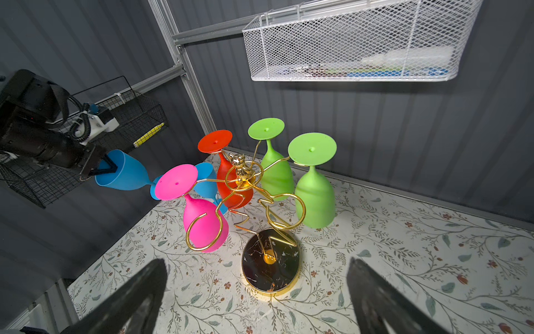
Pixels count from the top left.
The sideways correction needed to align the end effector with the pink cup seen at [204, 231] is 100 millimetres to the left.
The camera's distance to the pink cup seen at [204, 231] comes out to 368 millimetres.
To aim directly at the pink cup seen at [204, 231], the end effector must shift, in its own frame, down.
